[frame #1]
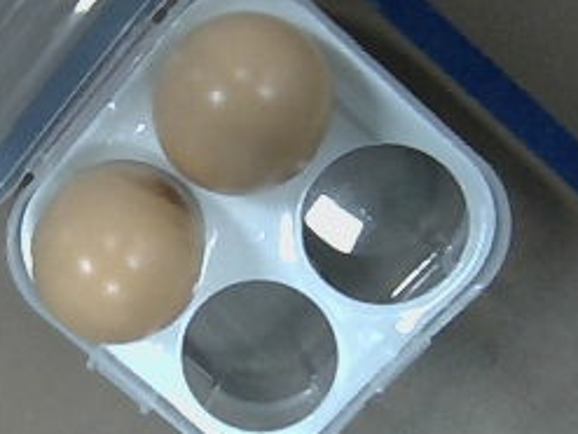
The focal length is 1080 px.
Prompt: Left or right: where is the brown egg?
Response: left

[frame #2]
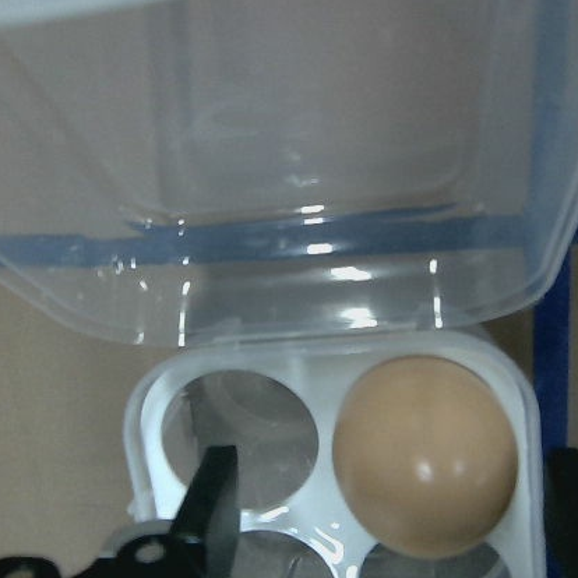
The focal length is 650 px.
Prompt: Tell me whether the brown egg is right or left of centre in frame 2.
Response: right

